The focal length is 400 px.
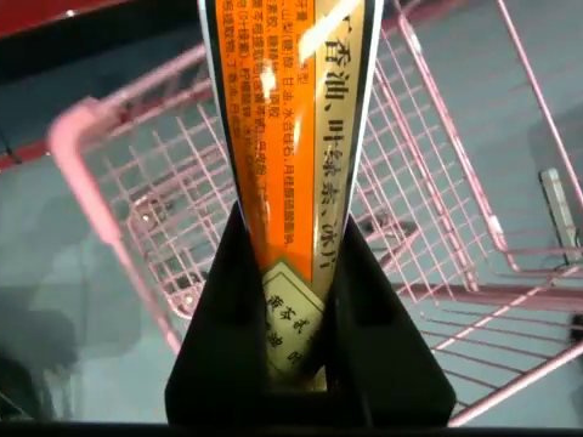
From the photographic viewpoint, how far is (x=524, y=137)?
122.9 centimetres

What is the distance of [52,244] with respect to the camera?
2.650 feet

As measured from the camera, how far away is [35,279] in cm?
80.2

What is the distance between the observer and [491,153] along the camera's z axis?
1.197m

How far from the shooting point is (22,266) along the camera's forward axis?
0.791 metres

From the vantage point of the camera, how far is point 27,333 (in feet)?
2.635

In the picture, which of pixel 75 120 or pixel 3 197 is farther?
pixel 3 197

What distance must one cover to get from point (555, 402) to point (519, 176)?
0.735m

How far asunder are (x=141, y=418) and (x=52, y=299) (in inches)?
13.59

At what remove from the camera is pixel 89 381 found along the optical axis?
0.850m

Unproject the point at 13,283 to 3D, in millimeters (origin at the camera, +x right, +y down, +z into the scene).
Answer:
(-582, 137, 788)

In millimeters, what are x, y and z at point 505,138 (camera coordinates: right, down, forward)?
(608, -227, 1209)

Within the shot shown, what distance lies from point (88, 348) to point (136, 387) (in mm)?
143

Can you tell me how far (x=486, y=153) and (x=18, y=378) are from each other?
1.305m

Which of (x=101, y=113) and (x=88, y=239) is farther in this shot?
(x=88, y=239)

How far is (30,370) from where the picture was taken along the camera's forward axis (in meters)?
0.810

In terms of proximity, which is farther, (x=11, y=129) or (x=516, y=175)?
(x=516, y=175)
